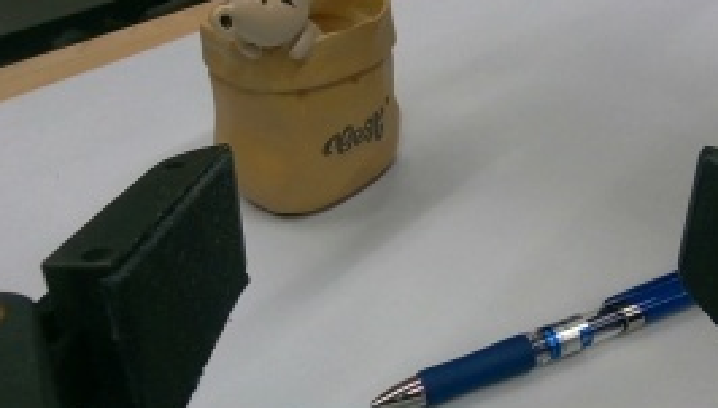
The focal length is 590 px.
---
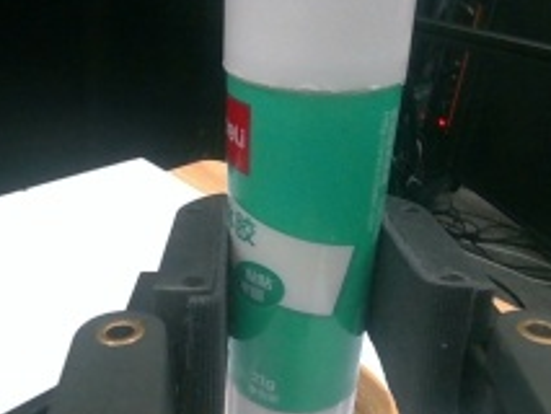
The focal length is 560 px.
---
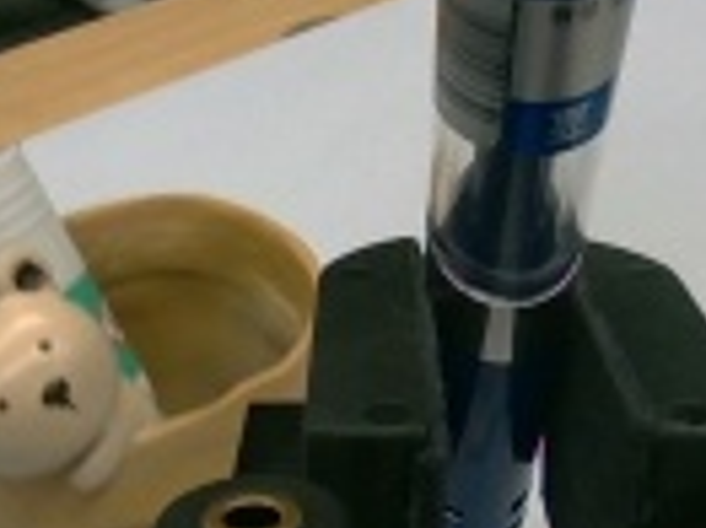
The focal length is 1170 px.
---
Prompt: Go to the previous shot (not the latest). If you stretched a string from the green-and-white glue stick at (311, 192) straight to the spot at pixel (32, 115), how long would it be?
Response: 119.1 cm

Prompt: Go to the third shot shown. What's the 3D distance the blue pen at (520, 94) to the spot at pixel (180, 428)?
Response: 11.6 cm

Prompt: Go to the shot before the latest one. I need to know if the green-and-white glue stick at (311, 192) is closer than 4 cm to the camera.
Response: nope

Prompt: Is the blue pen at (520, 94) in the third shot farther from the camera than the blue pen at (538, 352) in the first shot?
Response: nope

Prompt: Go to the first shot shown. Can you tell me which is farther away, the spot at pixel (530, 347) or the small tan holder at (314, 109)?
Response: the small tan holder at (314, 109)

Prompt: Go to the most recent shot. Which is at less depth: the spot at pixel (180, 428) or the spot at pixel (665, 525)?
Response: the spot at pixel (665, 525)

